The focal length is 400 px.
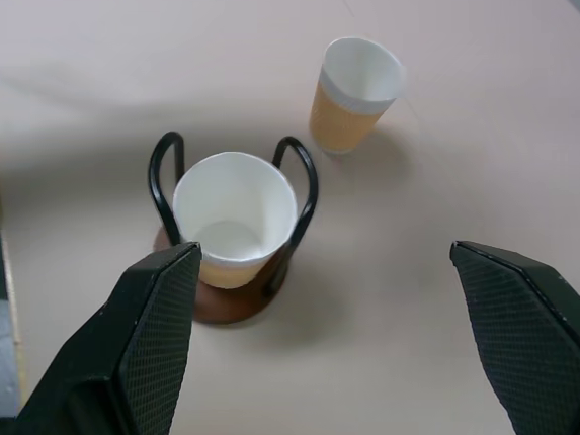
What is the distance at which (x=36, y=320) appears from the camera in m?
0.271

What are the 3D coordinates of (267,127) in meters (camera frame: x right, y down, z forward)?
(-0.021, -0.086, 0.382)

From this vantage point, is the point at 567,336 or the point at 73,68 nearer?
the point at 567,336

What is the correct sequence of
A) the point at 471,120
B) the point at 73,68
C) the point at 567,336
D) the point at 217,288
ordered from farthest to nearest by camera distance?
the point at 471,120 → the point at 73,68 → the point at 217,288 → the point at 567,336

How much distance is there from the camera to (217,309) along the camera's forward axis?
0.952 ft

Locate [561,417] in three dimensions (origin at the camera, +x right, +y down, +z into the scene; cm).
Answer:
(4.4, 3.3, 6.5)

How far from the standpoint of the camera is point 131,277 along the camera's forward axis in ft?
0.246

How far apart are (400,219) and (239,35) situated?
0.847ft

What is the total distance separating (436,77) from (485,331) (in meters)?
0.434

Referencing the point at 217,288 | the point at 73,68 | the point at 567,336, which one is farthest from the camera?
the point at 73,68

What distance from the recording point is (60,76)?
1.171ft

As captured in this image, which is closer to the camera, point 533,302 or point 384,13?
point 533,302

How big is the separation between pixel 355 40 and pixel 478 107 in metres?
0.197

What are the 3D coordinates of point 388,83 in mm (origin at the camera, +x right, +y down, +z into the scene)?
(84, -115, 340)

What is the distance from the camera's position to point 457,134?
0.428 m

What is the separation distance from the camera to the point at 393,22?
1.603 ft

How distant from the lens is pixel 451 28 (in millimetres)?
506

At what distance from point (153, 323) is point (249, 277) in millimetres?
200

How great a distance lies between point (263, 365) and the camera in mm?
287

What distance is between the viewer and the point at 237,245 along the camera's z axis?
0.319m

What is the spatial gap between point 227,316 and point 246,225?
7.2 centimetres

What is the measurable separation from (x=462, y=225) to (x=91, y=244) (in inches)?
12.81

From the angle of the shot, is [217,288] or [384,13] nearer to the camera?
[217,288]
